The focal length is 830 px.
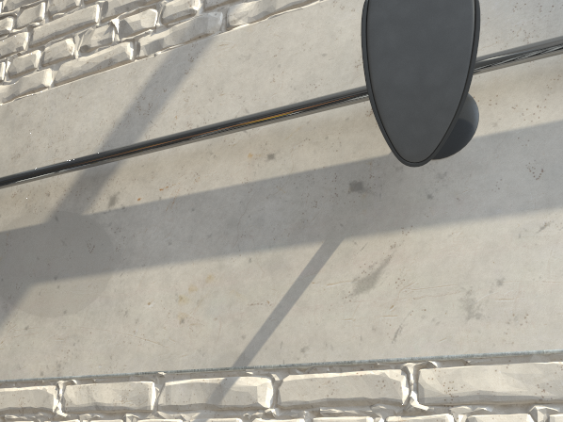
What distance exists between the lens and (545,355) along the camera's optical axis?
4.39 feet

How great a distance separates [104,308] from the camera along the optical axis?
6.00ft

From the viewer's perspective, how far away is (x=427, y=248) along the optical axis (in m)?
1.49

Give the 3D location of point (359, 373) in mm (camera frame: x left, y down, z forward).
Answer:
(-135, 285, 1480)

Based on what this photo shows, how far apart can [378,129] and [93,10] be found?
97 centimetres

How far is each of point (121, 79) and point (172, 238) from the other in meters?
0.49

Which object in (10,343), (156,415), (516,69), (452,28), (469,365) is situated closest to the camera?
(452,28)

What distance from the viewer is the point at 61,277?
76.0 inches

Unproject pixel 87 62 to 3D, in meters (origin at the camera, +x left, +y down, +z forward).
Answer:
(0.51, -0.39, 2.14)

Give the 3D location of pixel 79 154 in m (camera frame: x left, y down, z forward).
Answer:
(0.50, -0.14, 2.04)

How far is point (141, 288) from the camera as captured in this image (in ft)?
5.88

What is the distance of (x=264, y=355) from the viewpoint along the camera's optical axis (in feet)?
5.20

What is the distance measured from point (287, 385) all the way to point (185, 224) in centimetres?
44

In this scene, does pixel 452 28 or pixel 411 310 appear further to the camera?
pixel 411 310

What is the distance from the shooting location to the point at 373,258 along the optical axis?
60.5 inches

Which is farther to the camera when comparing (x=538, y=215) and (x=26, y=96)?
(x=26, y=96)

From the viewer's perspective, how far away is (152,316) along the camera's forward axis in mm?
1753

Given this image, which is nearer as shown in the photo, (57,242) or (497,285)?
(497,285)

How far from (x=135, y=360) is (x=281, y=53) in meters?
0.73

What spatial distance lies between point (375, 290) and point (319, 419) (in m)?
0.25

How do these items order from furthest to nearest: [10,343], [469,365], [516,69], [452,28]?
[10,343] → [516,69] → [469,365] → [452,28]

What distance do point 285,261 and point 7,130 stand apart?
1.01m

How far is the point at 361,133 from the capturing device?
64.5 inches
